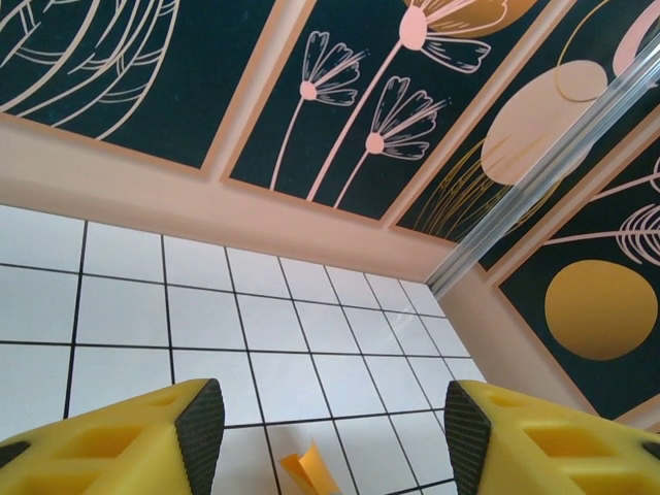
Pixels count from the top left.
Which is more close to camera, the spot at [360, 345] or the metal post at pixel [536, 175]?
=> The spot at [360, 345] is closer to the camera.
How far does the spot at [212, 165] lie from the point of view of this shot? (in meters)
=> Looks like 0.582 m.
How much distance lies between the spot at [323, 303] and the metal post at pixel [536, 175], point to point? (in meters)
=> The distance is about 0.517 m.
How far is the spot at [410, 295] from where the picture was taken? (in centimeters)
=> That's 87.8 cm.
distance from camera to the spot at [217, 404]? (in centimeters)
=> Approximately 9.2 cm.
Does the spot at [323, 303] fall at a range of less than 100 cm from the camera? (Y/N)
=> Y.
